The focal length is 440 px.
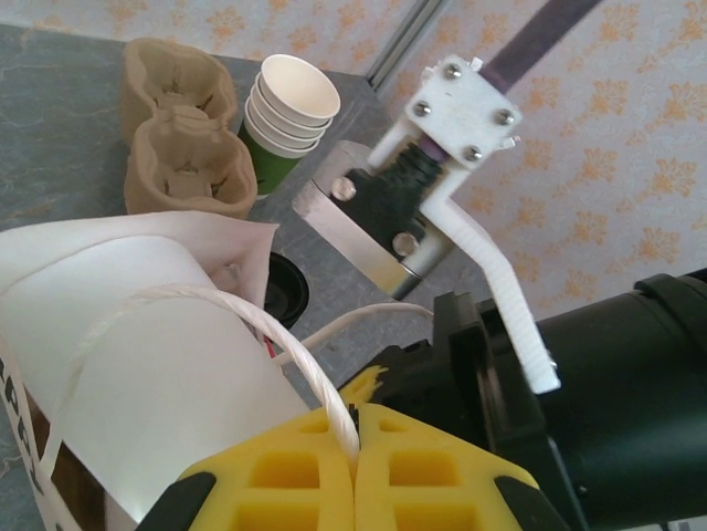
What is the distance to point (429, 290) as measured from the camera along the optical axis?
0.640m

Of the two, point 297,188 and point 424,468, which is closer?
point 424,468

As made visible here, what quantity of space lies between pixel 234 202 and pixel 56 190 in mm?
179

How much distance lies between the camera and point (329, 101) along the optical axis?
461 mm

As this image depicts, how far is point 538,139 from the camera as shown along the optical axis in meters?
0.696

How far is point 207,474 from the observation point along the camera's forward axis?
63 mm

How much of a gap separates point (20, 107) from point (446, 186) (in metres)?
0.519

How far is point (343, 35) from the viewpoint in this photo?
77.0 cm

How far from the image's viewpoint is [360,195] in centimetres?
10.3

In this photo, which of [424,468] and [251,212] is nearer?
[424,468]

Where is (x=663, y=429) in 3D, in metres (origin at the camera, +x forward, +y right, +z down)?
(0.095, 0.070, 0.036)

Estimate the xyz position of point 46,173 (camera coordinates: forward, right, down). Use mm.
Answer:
(423, -296, -92)

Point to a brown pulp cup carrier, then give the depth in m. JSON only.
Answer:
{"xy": [177, 133], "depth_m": 0.400}

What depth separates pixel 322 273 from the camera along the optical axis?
0.547 metres

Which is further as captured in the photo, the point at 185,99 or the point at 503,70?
the point at 185,99

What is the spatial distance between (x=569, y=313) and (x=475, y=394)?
1.44 inches

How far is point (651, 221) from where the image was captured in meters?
0.603

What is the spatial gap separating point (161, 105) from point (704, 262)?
695mm

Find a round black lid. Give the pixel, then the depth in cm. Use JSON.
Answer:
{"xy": [285, 293], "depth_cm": 45.8}
